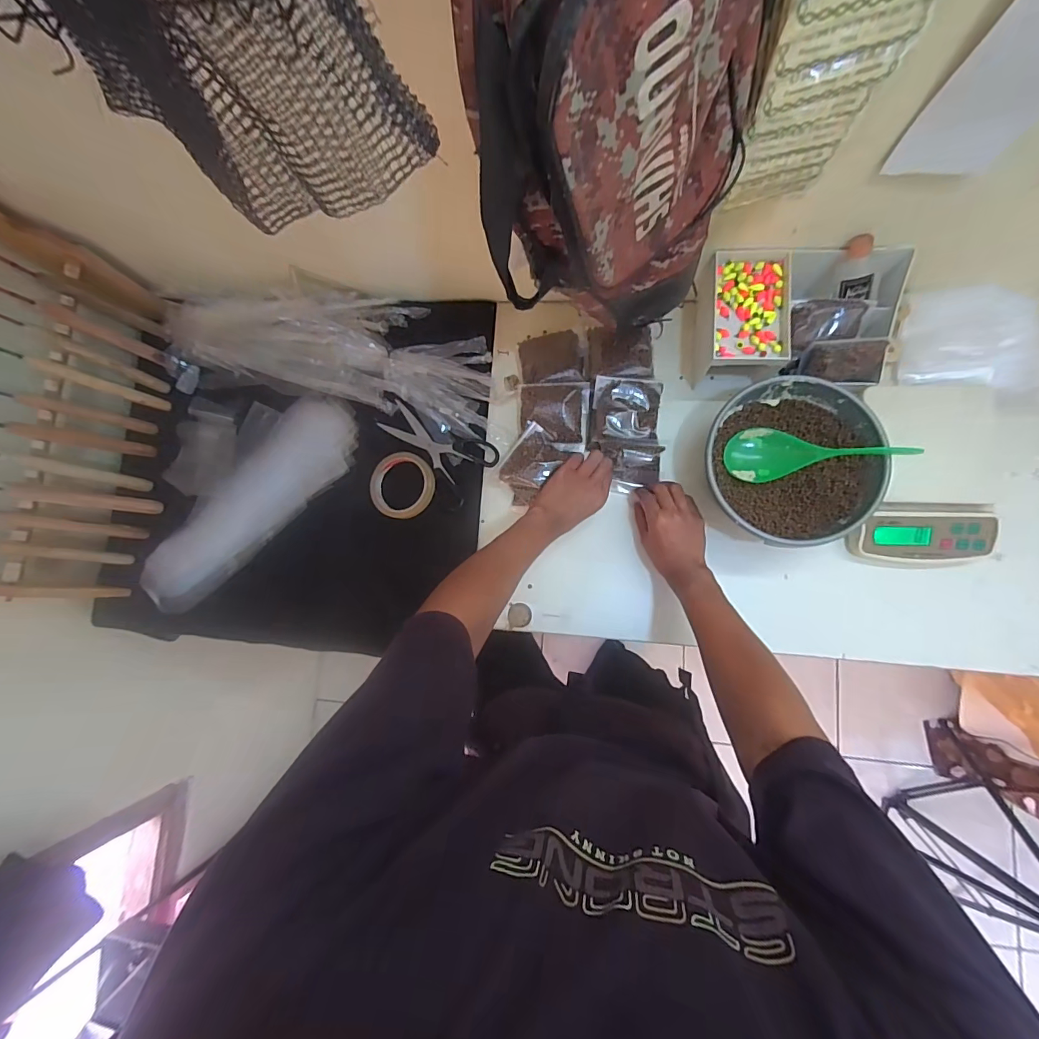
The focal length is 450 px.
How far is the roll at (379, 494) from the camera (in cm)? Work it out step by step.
Edges: (402, 451), (402, 520)
True size across the view ≈ 10.2 cm
Size in the image = 520 − 451 = 69 px
Distance from the camera = focal length × true size ÷ size in the image = 450 × 10.2 ÷ 69 = 66.5 cm
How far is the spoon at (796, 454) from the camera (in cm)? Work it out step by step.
Edges: (722, 452), (923, 452)
True size across the view ≈ 24.1 cm
Size in the image = 923 − 722 = 201 px
Distance from the camera = focal length × true size ÷ size in the image = 450 × 24.1 ÷ 201 = 54.0 cm
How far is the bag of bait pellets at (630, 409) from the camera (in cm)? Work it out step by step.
Edges: (590, 408), (659, 408)
True size across the view ≈ 9.8 cm
Size in the image = 659 − 590 = 69 px
Distance from the camera = focal length × true size ÷ size in the image = 450 × 9.8 ÷ 69 = 63.9 cm
